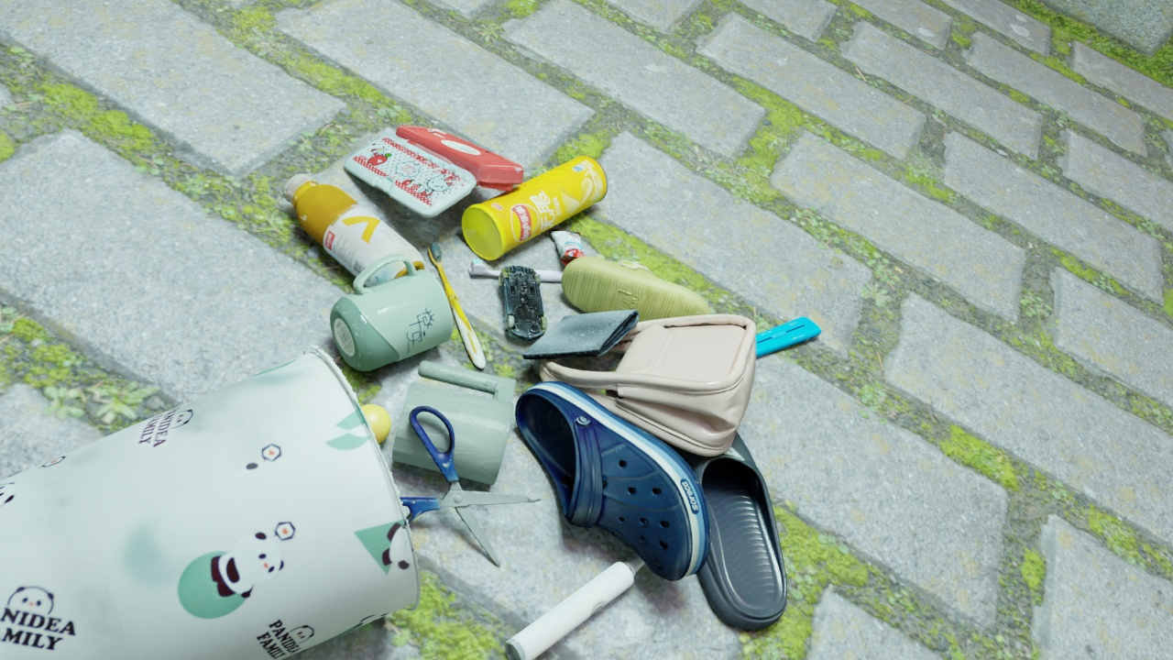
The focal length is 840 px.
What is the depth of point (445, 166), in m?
1.025
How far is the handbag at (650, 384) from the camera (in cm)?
92.0
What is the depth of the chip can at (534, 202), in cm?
109.1
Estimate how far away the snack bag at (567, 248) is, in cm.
107.9
